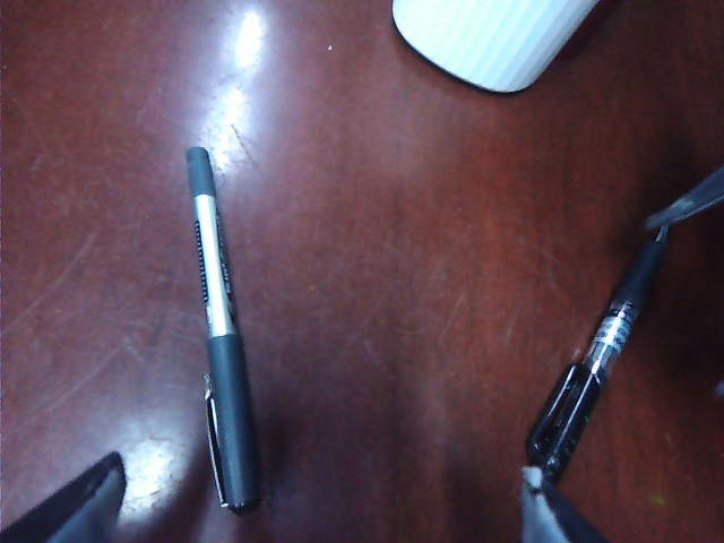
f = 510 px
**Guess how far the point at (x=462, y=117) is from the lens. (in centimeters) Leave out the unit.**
25.2

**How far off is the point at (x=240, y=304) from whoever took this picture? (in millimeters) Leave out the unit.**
198

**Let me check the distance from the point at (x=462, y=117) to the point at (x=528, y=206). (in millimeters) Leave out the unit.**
55

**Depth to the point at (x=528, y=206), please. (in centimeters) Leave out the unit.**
24.2

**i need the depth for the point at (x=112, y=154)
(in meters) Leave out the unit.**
0.209

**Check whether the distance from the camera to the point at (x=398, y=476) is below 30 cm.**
Yes.

